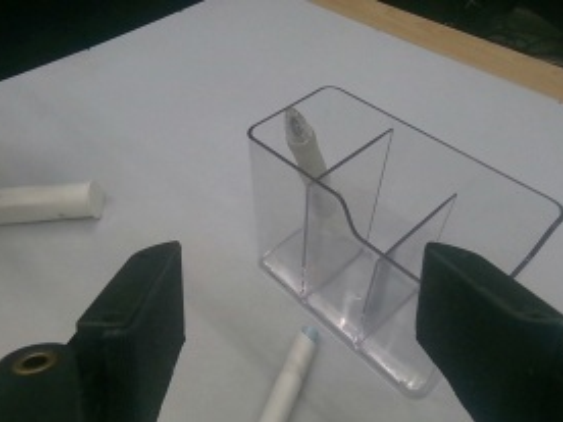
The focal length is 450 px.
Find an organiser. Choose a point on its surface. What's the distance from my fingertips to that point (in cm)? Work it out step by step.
Where the fingertips would meet: pixel (290, 270), depth ≈ 11.2 cm
Organiser: pixel (368, 190), depth ≈ 24.0 cm
Ahead = object depth - fingertip depth = 24.0 - 11.2 = 12.8 cm
Right of the fingertips ≈ 5.2 cm
Down from the fingertips ≈ -3.6 cm
Straight-line distance = √(ahead² + right² + down²) = √(12.8² + 5.2² + (-3.6)²) = 14.3 cm
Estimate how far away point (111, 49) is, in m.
0.478
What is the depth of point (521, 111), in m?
0.384
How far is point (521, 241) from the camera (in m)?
0.192
